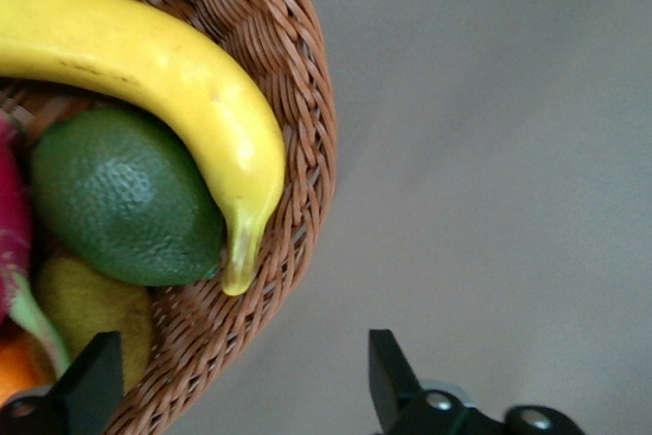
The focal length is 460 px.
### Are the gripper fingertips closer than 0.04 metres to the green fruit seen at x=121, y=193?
No

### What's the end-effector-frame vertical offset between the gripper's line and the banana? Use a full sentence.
The up/down move of the end effector in its own frame that lines it up with the banana is 0.111 metres up.

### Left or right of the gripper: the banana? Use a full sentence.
To line up with the banana, the gripper must shift left.

